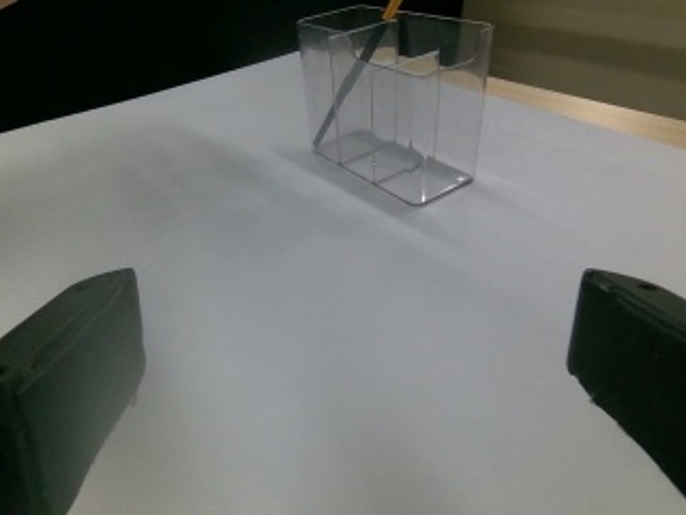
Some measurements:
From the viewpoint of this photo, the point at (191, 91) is 53.6 cm away.
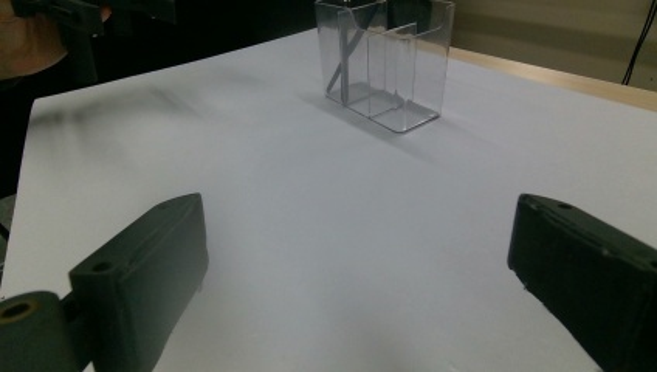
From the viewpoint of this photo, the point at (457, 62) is 43.1 cm away.
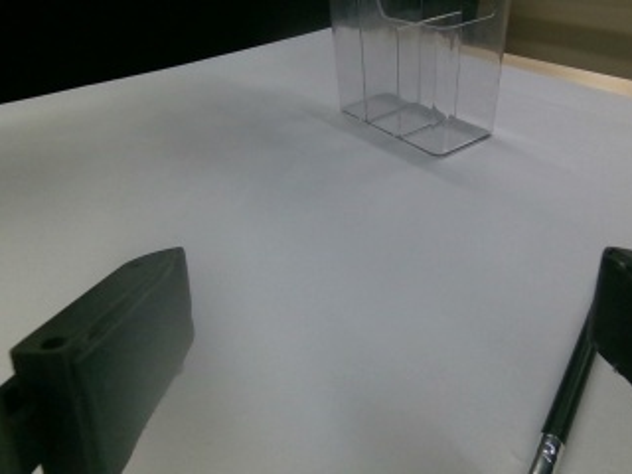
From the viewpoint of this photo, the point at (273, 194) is 27.8 cm away.
